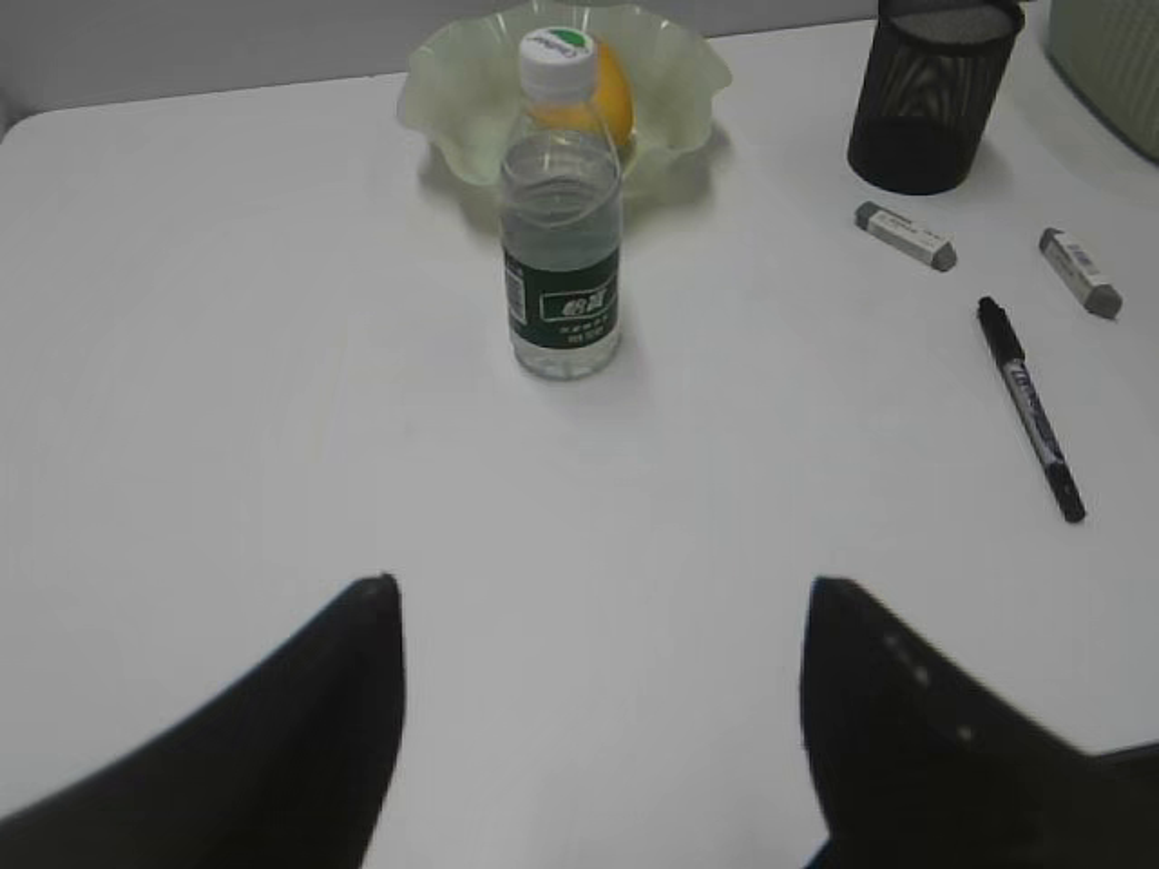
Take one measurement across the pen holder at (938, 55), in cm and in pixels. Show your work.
Real span ≈ 7.3 cm
Edge pixels: (865, 78), (991, 104)
Span in pixels = √((991 - 865)² + (104 - 78)²) = 129 px
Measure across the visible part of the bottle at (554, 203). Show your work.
Real span ≈ 5.4 cm
Edge pixels: (500, 203), (620, 203)
Span in pixels = 620 - 500 = 120 px
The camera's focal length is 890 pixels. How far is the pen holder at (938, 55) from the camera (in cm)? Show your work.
Depth = focal length · real span / span in pixels = 890 · 7.3 / 129 = 50.4 cm
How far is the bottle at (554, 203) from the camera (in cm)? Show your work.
Depth = focal length · real span / span in pixels = 890 · 5.4 / 120 = 40.0 cm
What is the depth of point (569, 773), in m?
0.34
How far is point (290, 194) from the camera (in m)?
0.58
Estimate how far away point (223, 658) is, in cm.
37.1
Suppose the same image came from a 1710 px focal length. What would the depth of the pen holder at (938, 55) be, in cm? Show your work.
Depth = focal length · real span / span in pixels = 1710 · 7.3 / 129 = 96.8 cm
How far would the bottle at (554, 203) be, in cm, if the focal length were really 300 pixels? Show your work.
Depth = focal length · real span / span in pixels = 300 · 5.4 / 120 = 13.5 cm
